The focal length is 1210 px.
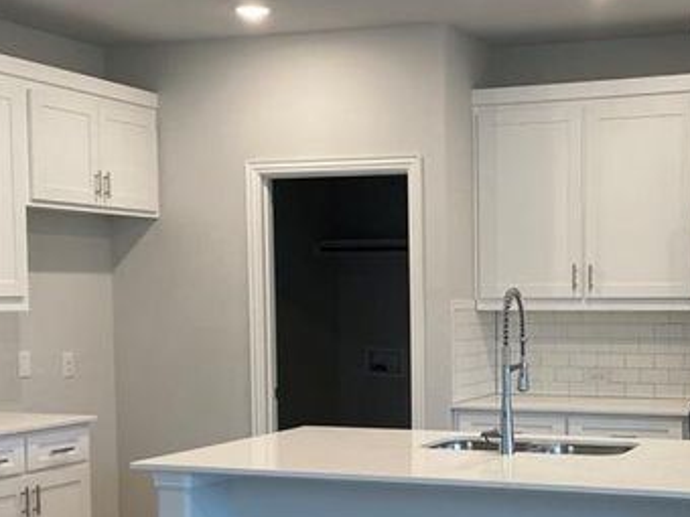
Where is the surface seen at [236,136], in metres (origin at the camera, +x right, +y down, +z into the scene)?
(-0.53, -0.60, 6.32)

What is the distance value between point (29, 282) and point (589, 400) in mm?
2738

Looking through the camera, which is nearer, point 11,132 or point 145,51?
point 11,132

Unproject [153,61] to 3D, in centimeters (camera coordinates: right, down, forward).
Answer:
(-96, -99, 658)

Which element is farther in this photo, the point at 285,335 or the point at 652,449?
the point at 285,335

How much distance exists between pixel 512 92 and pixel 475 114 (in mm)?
223

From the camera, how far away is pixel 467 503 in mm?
3725

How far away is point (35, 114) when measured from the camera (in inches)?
226

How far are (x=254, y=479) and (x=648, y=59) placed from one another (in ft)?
10.6

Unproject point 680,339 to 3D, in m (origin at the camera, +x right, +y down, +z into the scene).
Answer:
(1.68, 0.40, 5.92)

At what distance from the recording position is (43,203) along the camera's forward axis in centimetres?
578

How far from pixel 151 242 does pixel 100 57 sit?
3.23 ft

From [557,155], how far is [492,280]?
27.3 inches

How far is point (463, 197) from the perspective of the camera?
5.98 m

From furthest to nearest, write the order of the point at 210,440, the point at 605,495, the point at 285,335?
the point at 285,335 → the point at 210,440 → the point at 605,495

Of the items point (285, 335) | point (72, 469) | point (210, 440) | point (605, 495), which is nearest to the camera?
point (605, 495)

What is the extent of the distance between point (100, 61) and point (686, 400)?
3.48 meters

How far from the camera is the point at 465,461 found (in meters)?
3.73

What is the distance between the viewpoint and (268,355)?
20.5 feet

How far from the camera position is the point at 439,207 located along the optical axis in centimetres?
583

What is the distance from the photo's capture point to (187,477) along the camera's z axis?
3949 mm

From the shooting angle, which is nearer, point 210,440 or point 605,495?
point 605,495

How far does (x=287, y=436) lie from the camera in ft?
14.7
